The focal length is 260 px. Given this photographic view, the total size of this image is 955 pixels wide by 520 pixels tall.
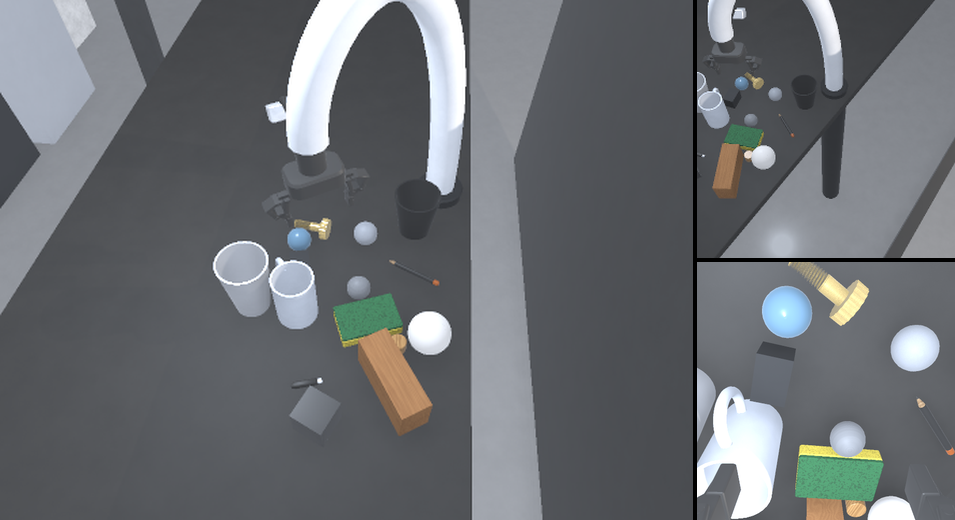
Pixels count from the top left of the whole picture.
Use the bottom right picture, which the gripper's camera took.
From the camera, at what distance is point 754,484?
0.842 ft

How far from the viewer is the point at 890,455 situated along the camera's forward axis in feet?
1.082

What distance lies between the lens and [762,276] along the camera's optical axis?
0.227m

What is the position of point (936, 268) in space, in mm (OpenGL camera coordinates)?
(98, 109, -233)

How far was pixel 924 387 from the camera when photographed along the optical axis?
28.7 centimetres

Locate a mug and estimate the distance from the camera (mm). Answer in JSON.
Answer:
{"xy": [743, 448], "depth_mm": 212}

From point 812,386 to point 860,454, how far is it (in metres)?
0.103

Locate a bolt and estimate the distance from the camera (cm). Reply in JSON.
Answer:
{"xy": [834, 292], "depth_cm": 21.2}

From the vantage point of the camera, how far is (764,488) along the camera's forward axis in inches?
9.50

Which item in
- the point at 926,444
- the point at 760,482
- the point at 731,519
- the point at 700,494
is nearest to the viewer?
the point at 700,494

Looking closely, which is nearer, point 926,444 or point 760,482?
point 760,482

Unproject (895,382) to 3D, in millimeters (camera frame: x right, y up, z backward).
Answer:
(75, 10, -283)

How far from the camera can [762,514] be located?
36.9 centimetres

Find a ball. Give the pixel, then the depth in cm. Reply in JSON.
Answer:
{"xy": [914, 348], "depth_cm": 22.3}

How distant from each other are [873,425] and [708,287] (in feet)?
0.735

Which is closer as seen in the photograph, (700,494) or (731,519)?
(700,494)

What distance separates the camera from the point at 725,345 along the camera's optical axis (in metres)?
0.254

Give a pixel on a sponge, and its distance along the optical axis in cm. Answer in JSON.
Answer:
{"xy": [837, 474], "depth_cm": 30.6}

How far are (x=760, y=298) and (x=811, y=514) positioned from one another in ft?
0.870

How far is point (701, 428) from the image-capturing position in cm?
22.6

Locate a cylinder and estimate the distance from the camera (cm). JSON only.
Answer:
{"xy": [856, 507], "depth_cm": 34.0}

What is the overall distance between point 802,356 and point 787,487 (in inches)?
7.40
